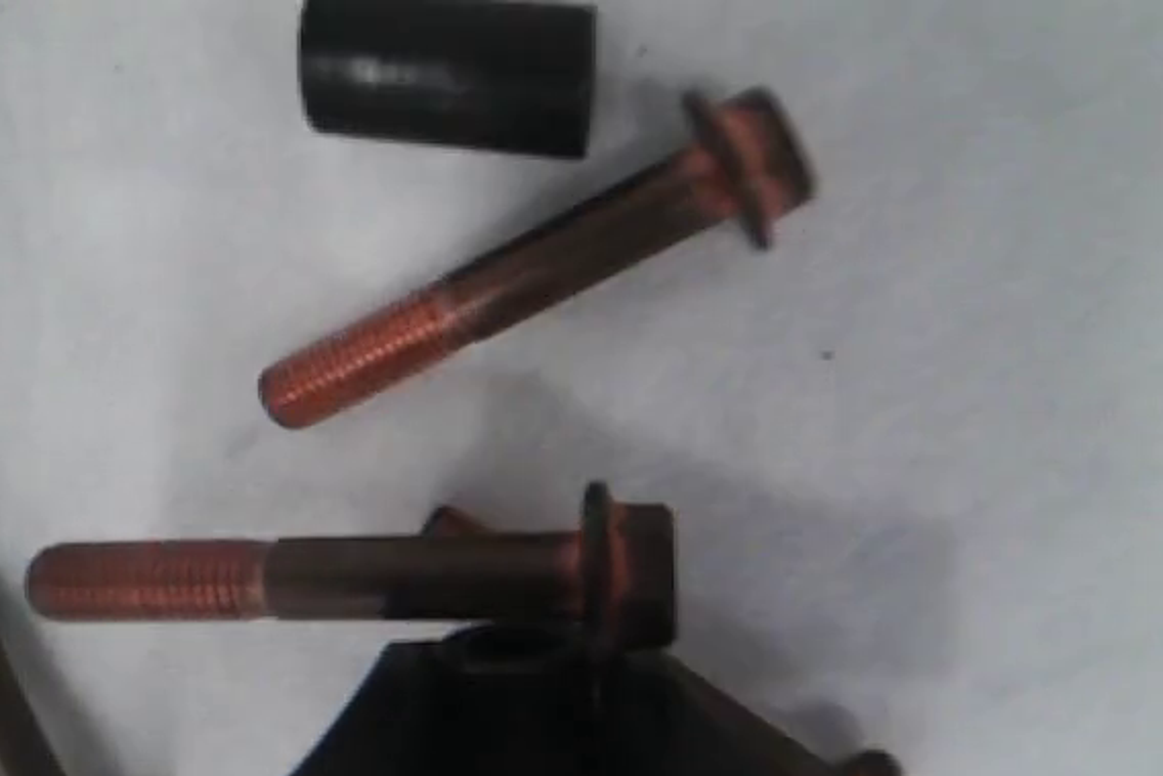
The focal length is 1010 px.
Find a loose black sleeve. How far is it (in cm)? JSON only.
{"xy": [449, 76], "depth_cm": 10.5}
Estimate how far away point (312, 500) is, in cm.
13.5
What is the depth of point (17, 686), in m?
0.133
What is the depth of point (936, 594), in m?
0.130
